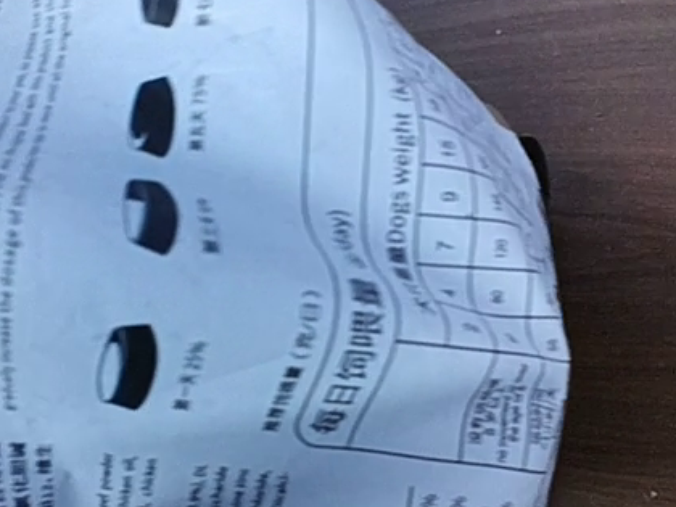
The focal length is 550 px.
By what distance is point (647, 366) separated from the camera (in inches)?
8.10

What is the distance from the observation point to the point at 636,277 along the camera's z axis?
0.219m

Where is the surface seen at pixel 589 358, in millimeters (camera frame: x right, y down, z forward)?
(110, 43, 218)

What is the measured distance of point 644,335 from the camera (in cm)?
21.0

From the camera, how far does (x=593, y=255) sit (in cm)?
23.1

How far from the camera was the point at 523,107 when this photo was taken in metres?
0.269

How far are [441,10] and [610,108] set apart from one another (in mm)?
123

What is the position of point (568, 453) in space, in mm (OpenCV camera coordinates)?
(100, 83, 208)

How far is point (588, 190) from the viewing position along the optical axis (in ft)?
0.792

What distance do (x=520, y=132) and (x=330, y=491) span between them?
0.734 feet

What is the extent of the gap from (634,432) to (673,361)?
34 mm

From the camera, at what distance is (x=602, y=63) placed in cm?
25.7

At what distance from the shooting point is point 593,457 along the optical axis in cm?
20.3

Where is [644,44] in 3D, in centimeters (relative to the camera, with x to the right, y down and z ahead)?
(16.6, -11.4, 25.0)

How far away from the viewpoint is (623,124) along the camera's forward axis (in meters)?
0.243
